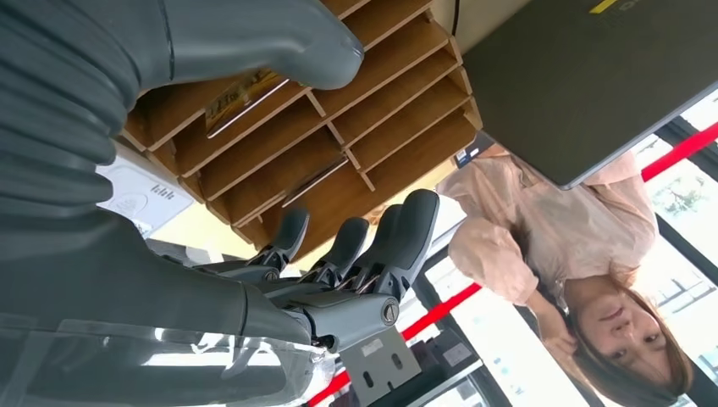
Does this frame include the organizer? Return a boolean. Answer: True
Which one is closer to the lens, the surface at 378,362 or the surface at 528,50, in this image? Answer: The surface at 528,50.
